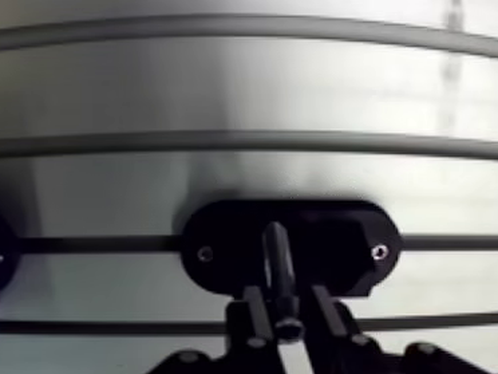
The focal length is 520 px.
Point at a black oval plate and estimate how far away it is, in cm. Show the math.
Location: (354, 248)
Opposite edges: (180, 247), (403, 247)
Span in pixels = 403 − 180 = 223 px
Real span ≈ 10.5 cm
Distance from the camera = focal length × real span ÷ span in pixels = 520 × 10.5 ÷ 223 = 24.5 cm
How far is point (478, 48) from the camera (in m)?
0.196
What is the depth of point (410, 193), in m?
0.226
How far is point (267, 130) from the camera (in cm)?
21.5
